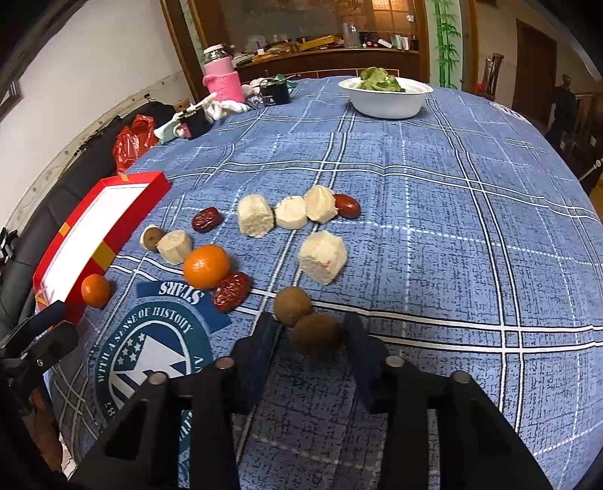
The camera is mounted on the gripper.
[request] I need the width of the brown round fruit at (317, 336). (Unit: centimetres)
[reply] Roughly 2.4 centimetres.
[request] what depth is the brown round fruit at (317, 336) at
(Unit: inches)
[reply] I'd estimate 4.2 inches.
